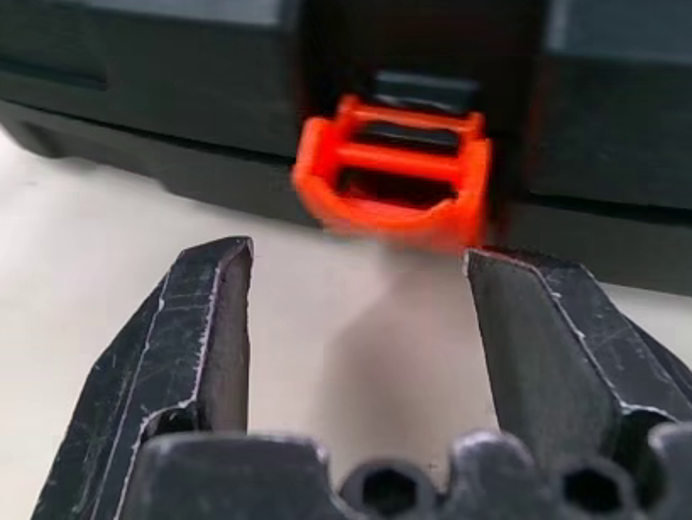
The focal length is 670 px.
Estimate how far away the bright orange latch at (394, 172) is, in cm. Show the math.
Physical size ≈ 2.7 cm
Opposite edges: (296, 159), (486, 185)
Size in the image = √((486 - 296)² + (185 - 159)²) = 192 px
Depth = focal length × physical size / size in the image = 670 × 2.7 / 192 = 9.4 cm
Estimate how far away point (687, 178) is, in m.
0.088
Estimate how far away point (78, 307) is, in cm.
14.2
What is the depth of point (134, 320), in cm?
7.6
